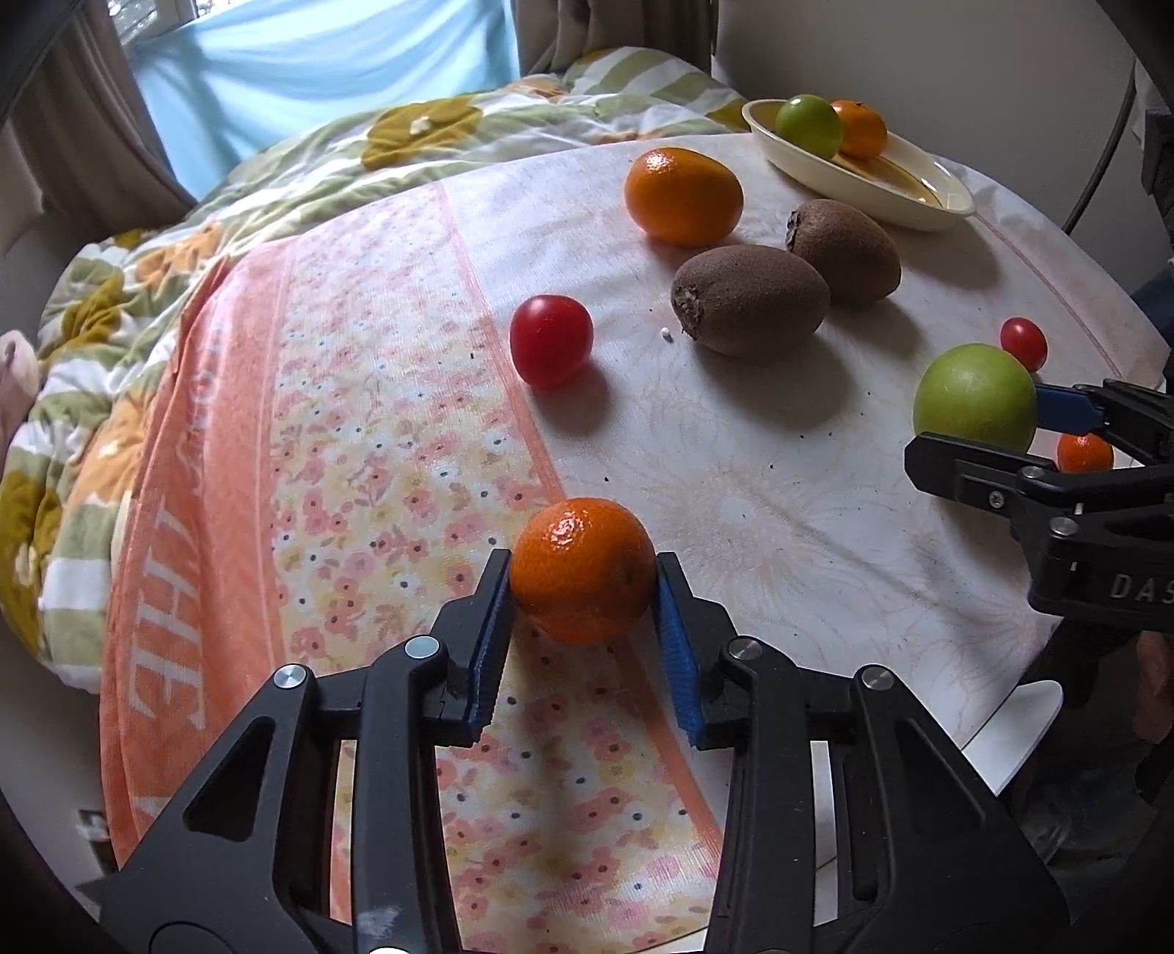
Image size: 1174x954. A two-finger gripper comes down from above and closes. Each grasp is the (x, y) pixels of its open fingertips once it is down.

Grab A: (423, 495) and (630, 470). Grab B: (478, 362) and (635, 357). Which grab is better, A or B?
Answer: B

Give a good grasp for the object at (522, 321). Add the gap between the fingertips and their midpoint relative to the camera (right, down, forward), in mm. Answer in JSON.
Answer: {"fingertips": [[486, 368], [626, 349]], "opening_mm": 51, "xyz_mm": [-10, -32, 160]}

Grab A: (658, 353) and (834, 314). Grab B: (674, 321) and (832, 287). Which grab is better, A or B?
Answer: A

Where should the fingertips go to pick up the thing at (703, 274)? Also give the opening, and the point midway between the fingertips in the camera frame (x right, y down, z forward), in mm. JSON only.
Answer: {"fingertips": [[643, 329], [837, 316]], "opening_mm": 87, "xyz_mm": [65, -50, 164]}

